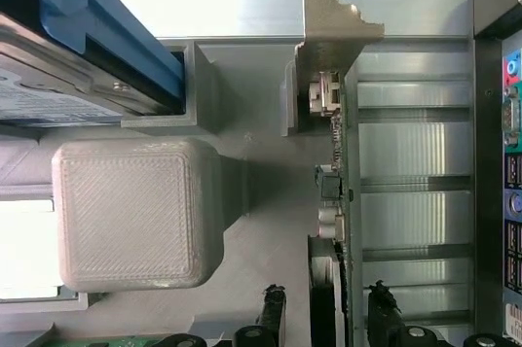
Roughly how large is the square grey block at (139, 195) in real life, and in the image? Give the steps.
Physical size ≈ 2.8 cm
Edges: (136, 138), (146, 289)
Apparent size = √((146 - 136)² + (289 - 138)²) = 151 px
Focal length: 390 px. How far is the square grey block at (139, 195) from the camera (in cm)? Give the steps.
Depth = focal length × physical size / apparent size = 390 × 2.8 / 151 = 7.2 cm
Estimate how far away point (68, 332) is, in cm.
20.6
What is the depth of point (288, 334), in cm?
21.5
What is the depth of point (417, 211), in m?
0.221
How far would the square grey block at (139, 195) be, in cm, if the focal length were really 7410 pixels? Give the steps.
Depth = focal length × physical size / apparent size = 7410 × 2.8 / 151 = 137.4 cm
